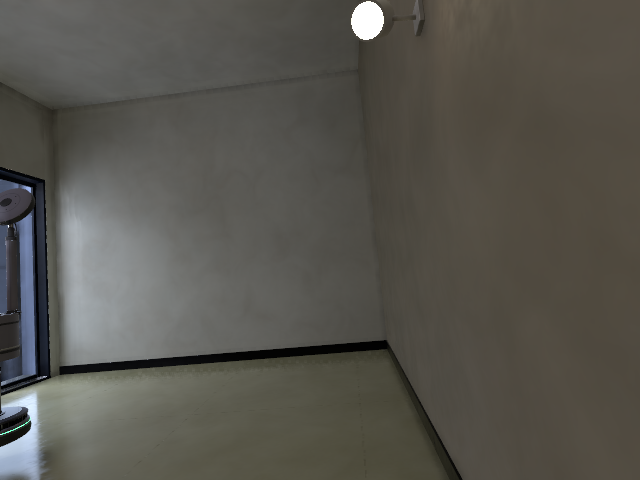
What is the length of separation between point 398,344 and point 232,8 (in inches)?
127.58

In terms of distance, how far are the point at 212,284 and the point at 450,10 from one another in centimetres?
392.8

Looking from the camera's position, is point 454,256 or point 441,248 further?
point 441,248

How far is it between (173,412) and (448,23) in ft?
9.53

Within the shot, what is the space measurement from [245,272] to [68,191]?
8.124ft

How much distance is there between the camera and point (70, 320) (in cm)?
449.7

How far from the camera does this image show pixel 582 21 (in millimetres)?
498

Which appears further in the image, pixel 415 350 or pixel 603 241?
pixel 415 350

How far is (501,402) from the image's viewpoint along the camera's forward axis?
92.5 centimetres

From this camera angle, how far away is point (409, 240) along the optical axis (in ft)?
6.67

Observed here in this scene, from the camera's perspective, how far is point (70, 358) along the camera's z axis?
445.9 centimetres

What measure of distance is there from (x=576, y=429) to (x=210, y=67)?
449.1 centimetres

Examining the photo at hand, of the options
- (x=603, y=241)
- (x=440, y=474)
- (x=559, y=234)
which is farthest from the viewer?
(x=440, y=474)

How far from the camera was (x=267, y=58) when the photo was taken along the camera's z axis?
4.08 metres

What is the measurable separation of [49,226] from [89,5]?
2.66 meters

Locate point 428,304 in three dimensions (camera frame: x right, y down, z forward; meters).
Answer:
(0.495, 0.294, 1.697)

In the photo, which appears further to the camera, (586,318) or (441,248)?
(441,248)

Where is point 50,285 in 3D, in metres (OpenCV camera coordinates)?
(-3.216, 0.543, 4.442)

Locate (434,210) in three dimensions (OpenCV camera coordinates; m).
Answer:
(0.434, -0.112, 1.409)

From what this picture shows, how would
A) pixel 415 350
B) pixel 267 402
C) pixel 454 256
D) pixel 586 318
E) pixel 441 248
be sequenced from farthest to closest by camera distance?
pixel 267 402
pixel 415 350
pixel 441 248
pixel 454 256
pixel 586 318

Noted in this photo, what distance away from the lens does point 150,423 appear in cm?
255.4

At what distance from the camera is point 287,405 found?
8.708 ft

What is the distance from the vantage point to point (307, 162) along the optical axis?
442.7 centimetres
